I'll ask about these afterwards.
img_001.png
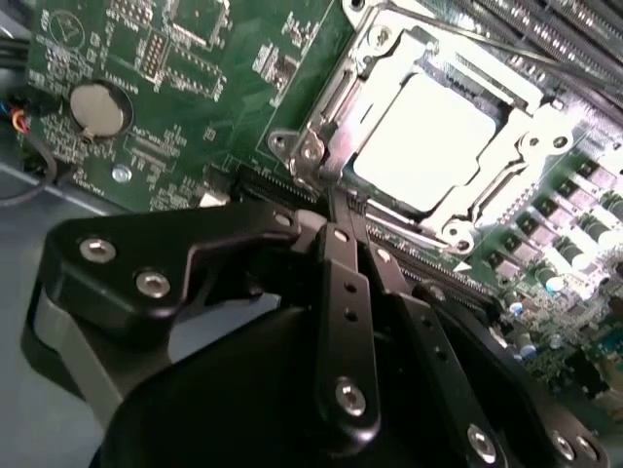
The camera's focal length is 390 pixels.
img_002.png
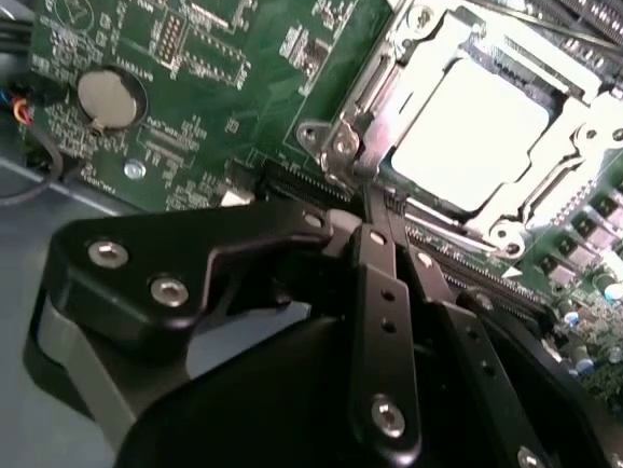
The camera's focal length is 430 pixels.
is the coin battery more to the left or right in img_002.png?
left
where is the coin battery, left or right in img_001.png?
left
